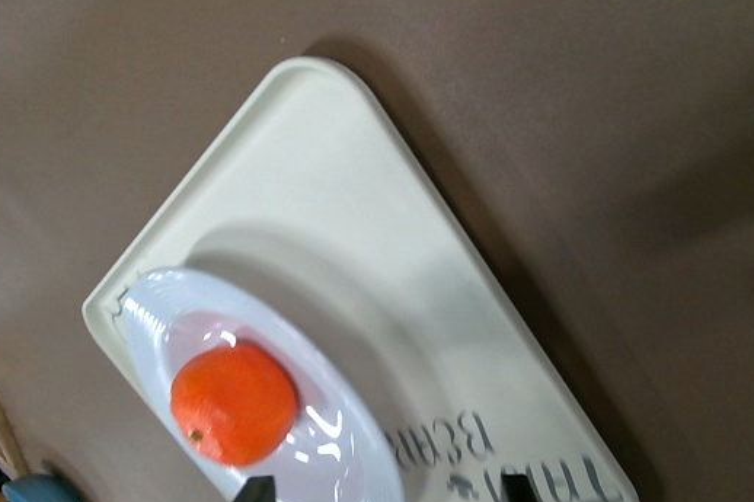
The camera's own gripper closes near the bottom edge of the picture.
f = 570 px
How much do the fingers need to go left or right to get in line with the plate seen at (x=326, y=469)?
Answer:
left: 5.3 centimeters
What is the forward (approach-axis) distance from the jaw tips to the plate seen at (x=326, y=469)?
Answer:
around 20.4 centimeters
Operator check: the orange left or right of TCP?
Answer:
left
